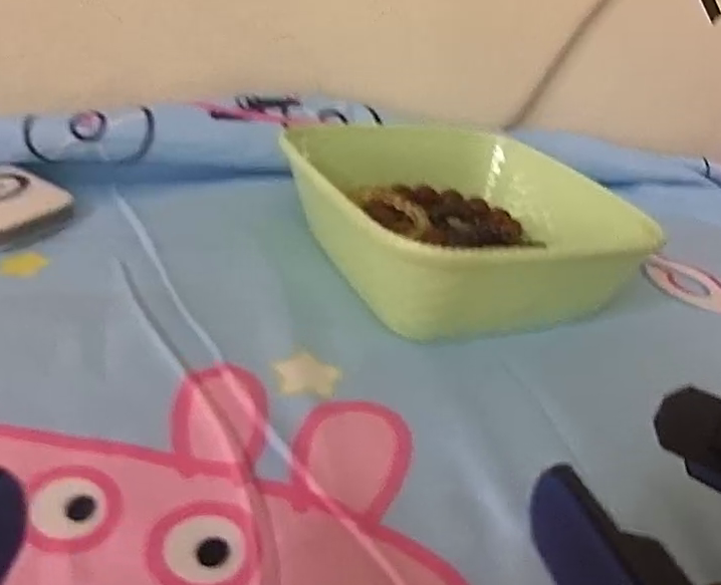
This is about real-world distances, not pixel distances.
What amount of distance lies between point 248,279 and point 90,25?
0.678 ft

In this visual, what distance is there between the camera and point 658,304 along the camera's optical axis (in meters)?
0.349

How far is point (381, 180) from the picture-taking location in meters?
0.388

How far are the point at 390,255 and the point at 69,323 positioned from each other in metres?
0.137

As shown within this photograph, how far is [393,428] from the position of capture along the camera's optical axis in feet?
0.736

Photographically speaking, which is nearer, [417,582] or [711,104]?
[417,582]

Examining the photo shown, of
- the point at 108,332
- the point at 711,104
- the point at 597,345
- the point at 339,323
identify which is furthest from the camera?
the point at 711,104

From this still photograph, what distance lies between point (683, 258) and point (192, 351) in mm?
360

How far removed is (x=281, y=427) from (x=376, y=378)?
49 mm

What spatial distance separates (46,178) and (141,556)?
0.270 meters

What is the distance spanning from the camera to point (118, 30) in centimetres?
35.0

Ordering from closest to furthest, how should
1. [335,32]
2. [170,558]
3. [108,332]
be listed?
[170,558], [108,332], [335,32]

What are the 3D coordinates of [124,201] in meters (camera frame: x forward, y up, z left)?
(0.341, 0.055, 0.137)

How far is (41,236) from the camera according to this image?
0.299 m

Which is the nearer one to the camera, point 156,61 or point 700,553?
point 700,553

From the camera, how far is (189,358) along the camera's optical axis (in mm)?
238

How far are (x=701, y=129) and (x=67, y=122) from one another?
583 mm

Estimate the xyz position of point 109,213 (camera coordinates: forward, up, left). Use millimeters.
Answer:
(331, 46, 141)

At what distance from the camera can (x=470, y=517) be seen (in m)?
0.194

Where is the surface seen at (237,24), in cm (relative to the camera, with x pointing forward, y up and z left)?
(37.6, 17.7, 7.6)

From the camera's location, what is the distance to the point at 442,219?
351 millimetres

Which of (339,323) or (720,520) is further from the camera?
(339,323)

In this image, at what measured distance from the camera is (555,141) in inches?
18.57
